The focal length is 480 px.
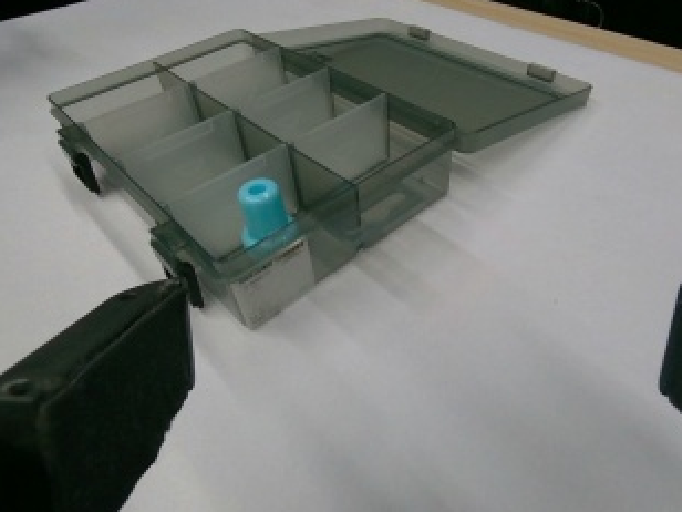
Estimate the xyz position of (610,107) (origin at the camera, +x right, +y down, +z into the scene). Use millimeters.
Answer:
(176, -97, 301)

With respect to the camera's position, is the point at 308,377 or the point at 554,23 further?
the point at 554,23

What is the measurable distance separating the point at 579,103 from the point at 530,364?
0.665ft

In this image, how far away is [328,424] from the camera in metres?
0.170

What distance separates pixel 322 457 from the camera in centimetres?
16.1

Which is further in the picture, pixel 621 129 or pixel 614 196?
pixel 621 129

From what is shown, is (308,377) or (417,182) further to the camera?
(417,182)

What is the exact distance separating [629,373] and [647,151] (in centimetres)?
15.5

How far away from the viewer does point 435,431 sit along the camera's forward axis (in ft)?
0.536

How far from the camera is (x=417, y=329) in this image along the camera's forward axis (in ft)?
0.640

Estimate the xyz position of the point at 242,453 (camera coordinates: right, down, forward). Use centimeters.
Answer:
(-3.3, 6.7, 16.6)

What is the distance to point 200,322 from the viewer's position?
0.210m

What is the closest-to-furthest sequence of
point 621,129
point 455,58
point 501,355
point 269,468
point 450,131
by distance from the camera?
point 269,468, point 501,355, point 450,131, point 621,129, point 455,58

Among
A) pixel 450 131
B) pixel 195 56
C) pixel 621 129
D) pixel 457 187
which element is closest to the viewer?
pixel 450 131

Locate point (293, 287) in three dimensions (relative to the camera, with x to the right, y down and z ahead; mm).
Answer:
(-20, 13, 206)

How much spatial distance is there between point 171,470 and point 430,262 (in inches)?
5.20

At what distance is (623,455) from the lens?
0.148 m

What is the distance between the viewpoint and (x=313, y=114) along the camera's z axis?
0.950 ft

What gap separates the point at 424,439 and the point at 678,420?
0.086 m

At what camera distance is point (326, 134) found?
23.9cm

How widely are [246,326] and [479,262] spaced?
4.20 inches

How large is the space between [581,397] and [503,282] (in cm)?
5.9

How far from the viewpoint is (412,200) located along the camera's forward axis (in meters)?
0.234
